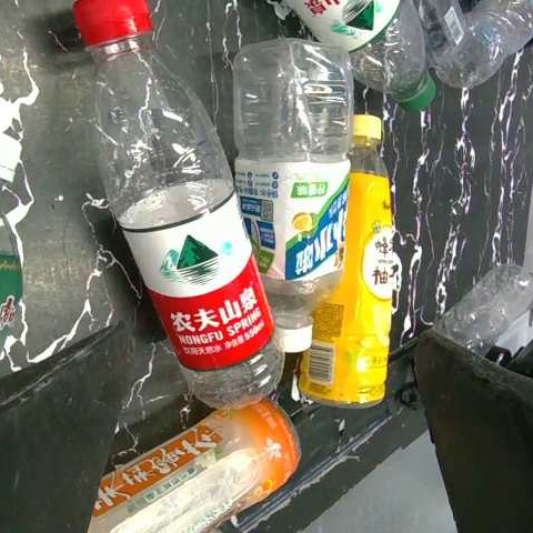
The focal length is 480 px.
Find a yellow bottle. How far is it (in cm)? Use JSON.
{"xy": [342, 382], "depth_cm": 34.9}
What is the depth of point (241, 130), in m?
0.292
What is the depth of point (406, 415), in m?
0.566
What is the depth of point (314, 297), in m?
0.304
